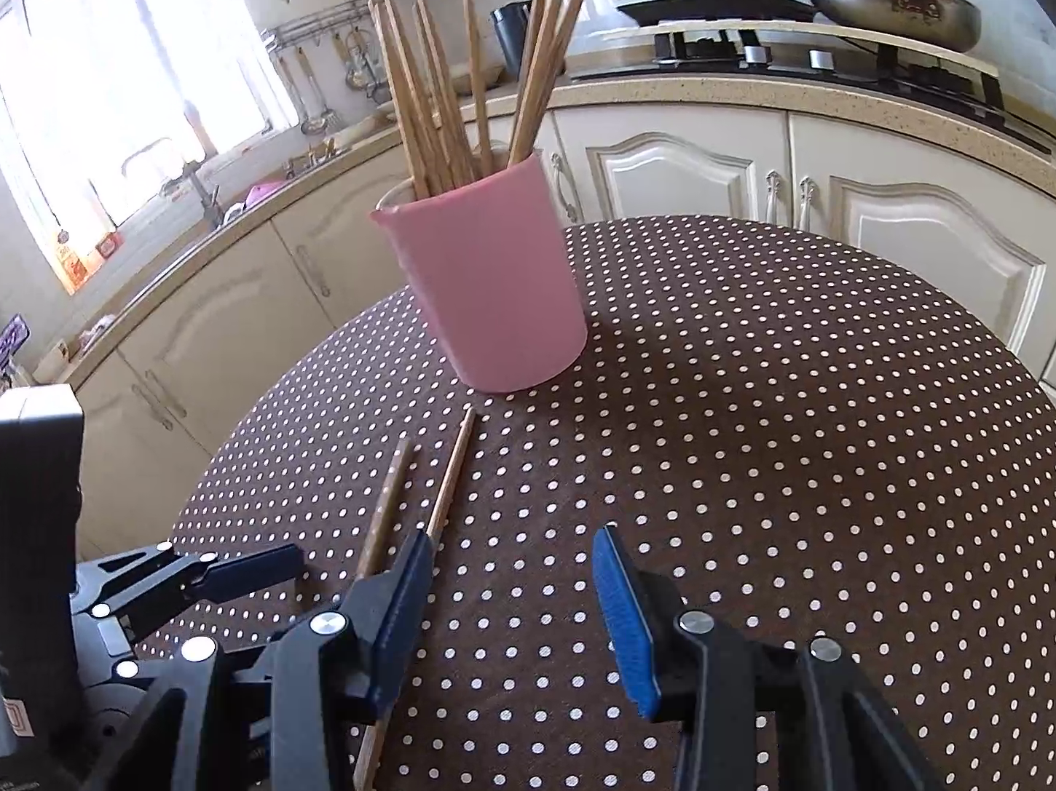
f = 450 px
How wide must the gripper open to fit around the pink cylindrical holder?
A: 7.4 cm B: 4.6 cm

A

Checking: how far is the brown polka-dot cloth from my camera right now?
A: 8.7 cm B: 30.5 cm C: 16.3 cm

C

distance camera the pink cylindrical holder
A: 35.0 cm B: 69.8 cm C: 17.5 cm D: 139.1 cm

C

